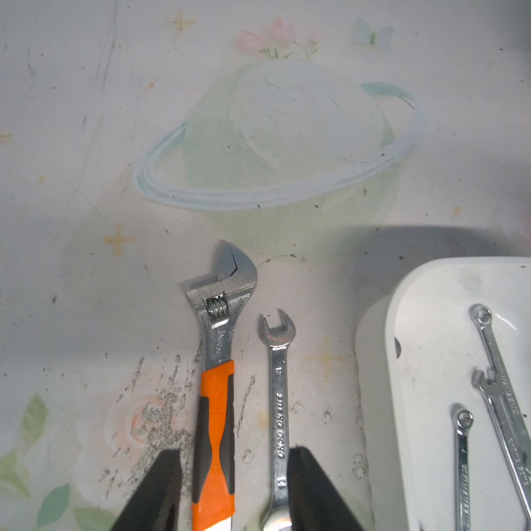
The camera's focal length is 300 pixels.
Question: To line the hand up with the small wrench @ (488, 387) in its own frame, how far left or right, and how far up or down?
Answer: Right 19.8 cm, down 8.6 cm

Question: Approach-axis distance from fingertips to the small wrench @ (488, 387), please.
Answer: ~11.0 cm

